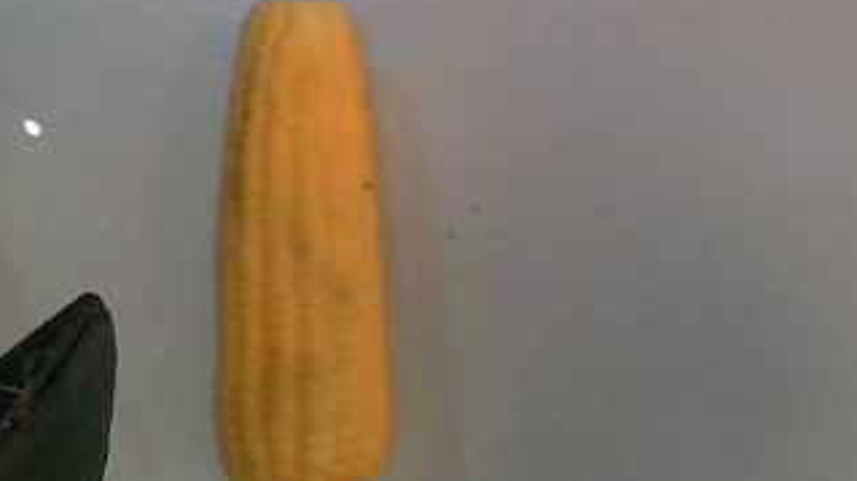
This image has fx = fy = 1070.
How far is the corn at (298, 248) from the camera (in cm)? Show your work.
Actual size ≈ 4.8 cm
Edges: (216, 248), (382, 248)
Apparent size = 382 − 216 = 166 px
Distance from the camera = focal length × actual size ÷ apparent size = 1070 × 4.8 ÷ 166 = 30.9 cm
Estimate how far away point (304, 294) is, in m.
0.300
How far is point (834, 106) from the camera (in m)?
0.352
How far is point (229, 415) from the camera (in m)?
0.293
